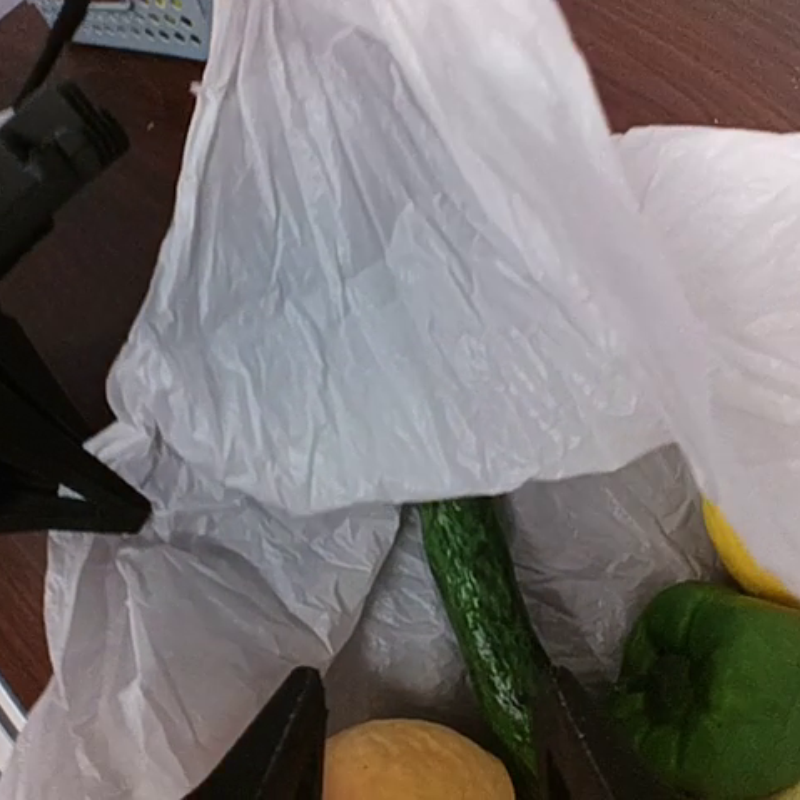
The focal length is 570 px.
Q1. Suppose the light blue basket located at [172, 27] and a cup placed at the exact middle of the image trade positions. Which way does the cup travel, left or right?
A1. left

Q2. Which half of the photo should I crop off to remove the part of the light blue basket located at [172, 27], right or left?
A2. left

